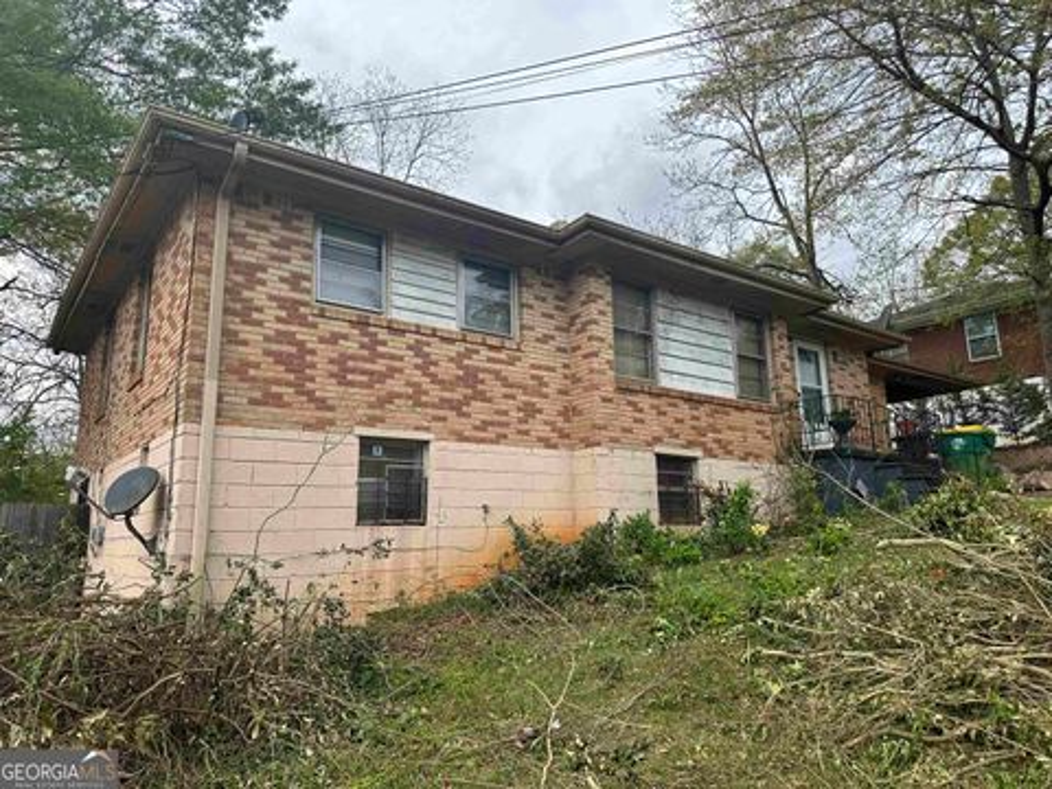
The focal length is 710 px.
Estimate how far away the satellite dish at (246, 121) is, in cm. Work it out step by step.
Edges: (229, 120), (262, 120)
True size ≈ 38.1 cm
Size in the image = 262 - 229 = 33 px
Distance = focal length * true size / size in the image = 710 * 38.1 / 33 = 819.7 cm
